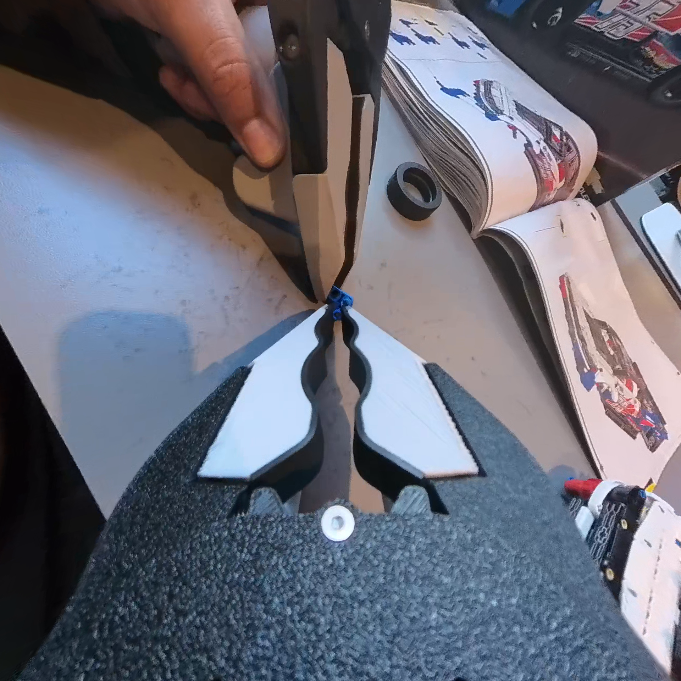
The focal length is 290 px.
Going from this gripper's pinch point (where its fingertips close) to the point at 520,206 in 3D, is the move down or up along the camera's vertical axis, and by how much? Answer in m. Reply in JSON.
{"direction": "up", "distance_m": 0.104}

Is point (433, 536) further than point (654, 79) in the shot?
No

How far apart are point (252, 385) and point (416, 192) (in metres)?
0.22

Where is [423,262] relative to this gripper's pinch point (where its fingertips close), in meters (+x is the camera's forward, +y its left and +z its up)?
(0.061, -0.062, 0.044)

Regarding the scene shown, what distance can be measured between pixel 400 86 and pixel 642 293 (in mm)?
365

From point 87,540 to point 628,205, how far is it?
65.3 centimetres

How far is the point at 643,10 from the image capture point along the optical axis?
0.829ft

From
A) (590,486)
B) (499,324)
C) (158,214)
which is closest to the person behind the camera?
(158,214)

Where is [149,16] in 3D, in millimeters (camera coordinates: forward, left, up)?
(106, 71, 120)

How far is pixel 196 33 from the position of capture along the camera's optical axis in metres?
0.10

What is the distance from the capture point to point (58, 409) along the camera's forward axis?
0.368 ft

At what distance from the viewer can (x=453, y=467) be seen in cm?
6.5

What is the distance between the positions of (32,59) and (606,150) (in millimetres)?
471

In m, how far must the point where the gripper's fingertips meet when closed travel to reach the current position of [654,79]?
0.38

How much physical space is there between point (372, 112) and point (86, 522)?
0.24 metres

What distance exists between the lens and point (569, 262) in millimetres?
270

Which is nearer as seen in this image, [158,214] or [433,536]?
[433,536]

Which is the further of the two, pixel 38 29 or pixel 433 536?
pixel 38 29

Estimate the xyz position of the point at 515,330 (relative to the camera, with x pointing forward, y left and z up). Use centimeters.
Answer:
(23.4, -14.4, 0.9)

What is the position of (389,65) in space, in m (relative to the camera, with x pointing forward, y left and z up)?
(0.244, -0.042, 0.235)

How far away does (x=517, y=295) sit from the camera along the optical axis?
0.25 m

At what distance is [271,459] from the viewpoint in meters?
0.07

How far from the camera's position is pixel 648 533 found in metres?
0.16

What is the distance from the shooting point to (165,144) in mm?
160

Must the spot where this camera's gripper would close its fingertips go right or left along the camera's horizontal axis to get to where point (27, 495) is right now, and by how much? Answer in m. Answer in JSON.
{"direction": "left", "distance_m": 0.174}

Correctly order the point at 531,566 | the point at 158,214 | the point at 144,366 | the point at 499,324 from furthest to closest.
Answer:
the point at 499,324 > the point at 158,214 > the point at 144,366 > the point at 531,566

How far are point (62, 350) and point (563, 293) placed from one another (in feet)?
1.08
